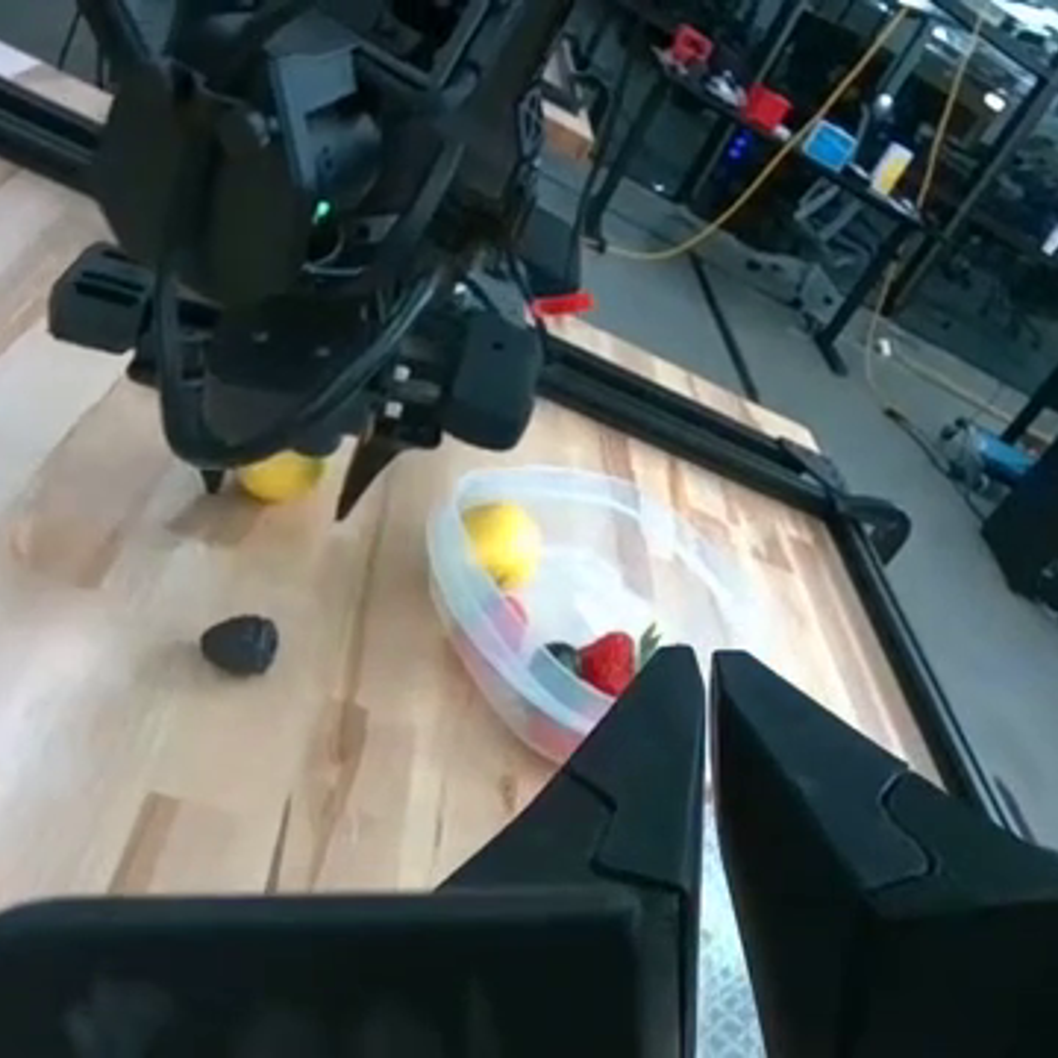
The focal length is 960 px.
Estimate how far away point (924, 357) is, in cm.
503.3
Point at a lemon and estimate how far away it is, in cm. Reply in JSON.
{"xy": [501, 527], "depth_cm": 45.1}
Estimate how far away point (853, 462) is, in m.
3.75
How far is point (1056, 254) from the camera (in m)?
4.57
